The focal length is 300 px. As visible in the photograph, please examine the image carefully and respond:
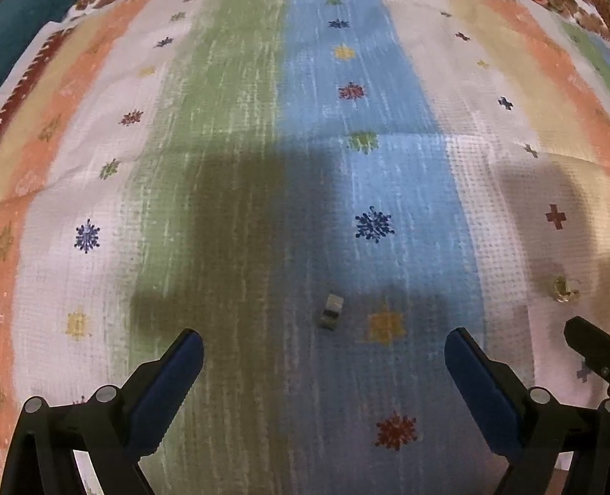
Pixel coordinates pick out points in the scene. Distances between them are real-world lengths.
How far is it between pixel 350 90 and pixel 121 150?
0.185 m

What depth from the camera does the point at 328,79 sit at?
0.706 ft

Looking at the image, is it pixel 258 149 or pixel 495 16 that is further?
pixel 495 16

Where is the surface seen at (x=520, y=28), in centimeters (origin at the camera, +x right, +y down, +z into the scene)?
(31.0, -32.7, 27.0)

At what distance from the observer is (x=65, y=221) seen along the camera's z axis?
175 millimetres

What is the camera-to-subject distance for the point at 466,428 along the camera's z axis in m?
0.126

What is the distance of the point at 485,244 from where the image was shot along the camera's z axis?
161 mm

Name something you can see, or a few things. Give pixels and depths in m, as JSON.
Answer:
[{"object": "striped cloth", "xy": [240, 130], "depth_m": 0.198}]

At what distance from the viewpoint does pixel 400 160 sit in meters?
0.184

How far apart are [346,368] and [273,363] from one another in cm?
3.7

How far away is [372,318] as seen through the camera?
0.498ft

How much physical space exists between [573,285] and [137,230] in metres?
0.294

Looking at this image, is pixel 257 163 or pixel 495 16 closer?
pixel 257 163

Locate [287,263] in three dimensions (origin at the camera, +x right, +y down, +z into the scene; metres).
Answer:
(-0.009, 0.008, 0.164)

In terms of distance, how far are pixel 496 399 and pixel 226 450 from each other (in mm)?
126

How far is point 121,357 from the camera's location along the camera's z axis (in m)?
0.143

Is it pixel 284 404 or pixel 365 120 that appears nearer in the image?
pixel 284 404

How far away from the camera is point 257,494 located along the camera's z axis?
11.5cm
